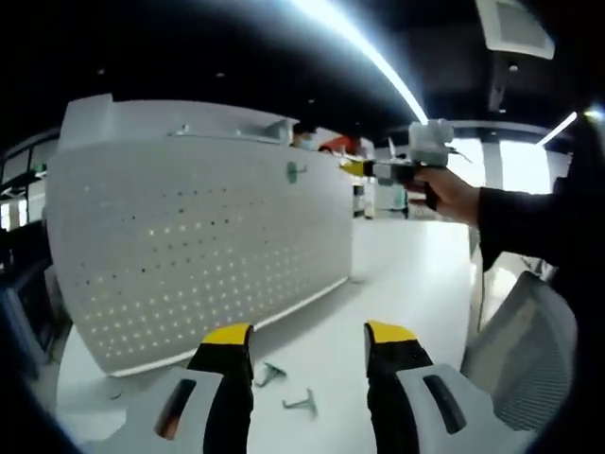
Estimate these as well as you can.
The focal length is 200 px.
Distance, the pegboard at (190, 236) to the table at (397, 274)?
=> Approximately 60.5 centimeters.
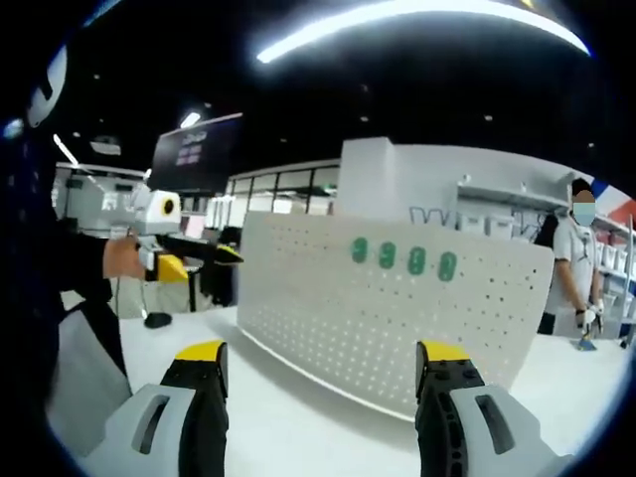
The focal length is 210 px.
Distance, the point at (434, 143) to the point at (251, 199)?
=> Approximately 428.7 centimeters.
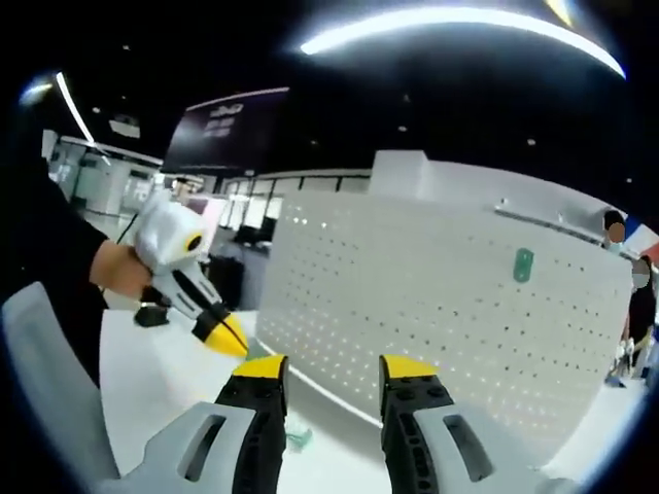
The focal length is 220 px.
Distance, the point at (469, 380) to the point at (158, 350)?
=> Approximately 52.8 centimeters.
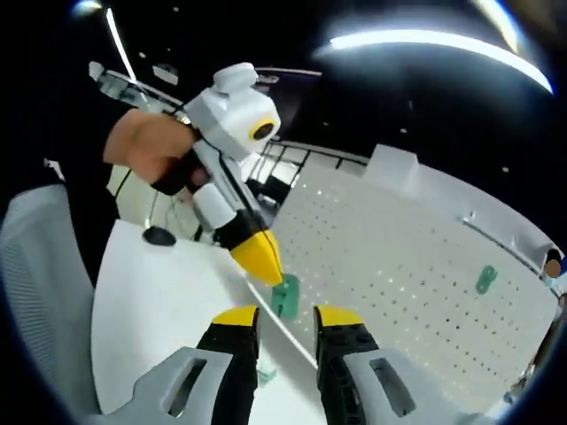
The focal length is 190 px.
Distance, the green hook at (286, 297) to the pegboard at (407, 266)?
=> Approximately 22.2 centimeters.
